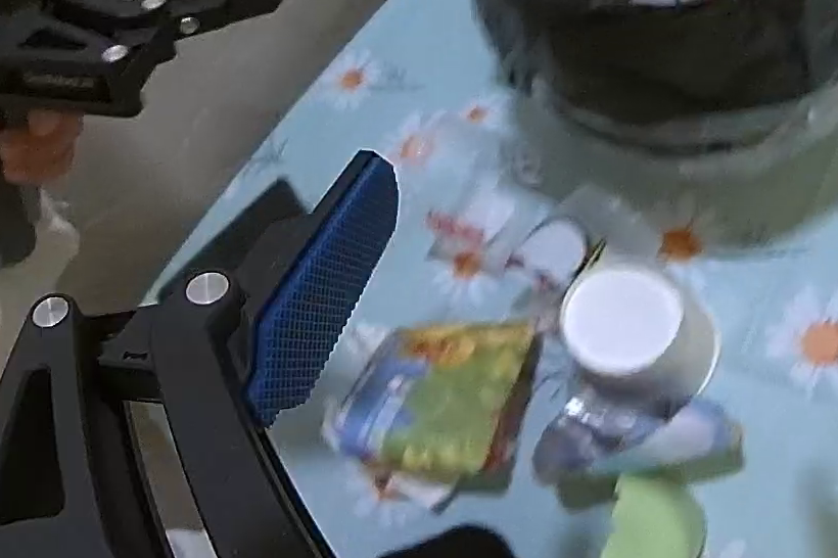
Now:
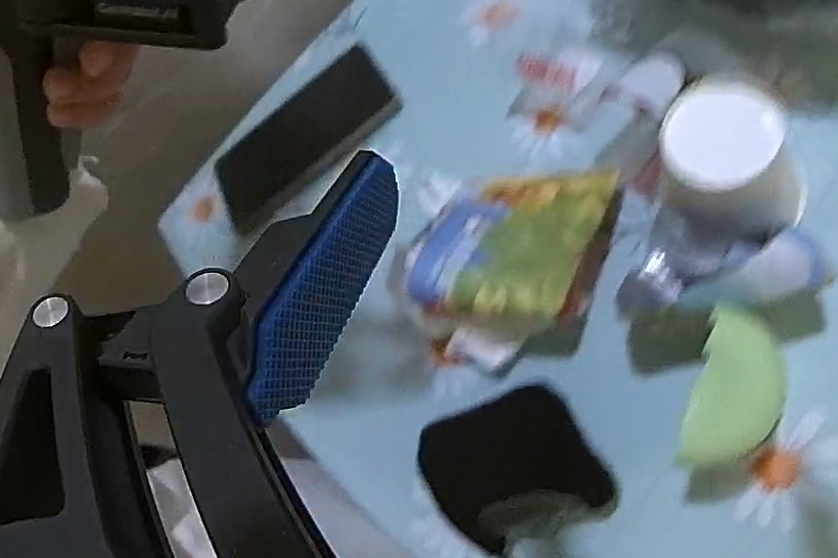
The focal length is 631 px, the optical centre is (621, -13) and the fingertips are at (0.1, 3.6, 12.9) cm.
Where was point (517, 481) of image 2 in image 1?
out of view
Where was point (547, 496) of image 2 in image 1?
out of view
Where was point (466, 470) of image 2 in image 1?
out of view
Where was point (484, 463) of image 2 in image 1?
out of view
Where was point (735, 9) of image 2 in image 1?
[643, 151]
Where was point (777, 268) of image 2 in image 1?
[681, 437]
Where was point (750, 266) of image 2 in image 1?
[653, 439]
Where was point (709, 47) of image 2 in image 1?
[613, 205]
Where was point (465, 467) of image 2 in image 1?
out of view
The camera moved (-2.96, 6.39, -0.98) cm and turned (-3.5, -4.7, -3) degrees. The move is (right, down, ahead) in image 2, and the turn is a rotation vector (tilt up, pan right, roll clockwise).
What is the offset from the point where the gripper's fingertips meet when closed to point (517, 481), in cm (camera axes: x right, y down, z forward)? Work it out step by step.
Same point in image 1: out of view, so can't triangulate
Depth ≈ 20.6 cm
Right of the camera ≈ -4.5 cm
Down from the camera ≈ 21.2 cm
From the fingertips = (right, down, depth) − fingertips = (-4.5, 21.2, 20.6) − (0.1, 3.6, 12.9) = (-4.6, 17.6, 7.7) cm
Between the fingers? no
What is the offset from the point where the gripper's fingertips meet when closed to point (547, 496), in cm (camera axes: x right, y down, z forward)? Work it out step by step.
Same point in image 1: out of view, so can't triangulate
Depth ≈ 20.1 cm
Right of the camera ≈ -3.1 cm
Down from the camera ≈ 21.6 cm
From the fingertips = (right, down, depth) − fingertips = (-3.1, 21.6, 20.1) − (0.1, 3.6, 12.9) = (-3.2, 18.0, 7.2) cm
Between the fingers? no
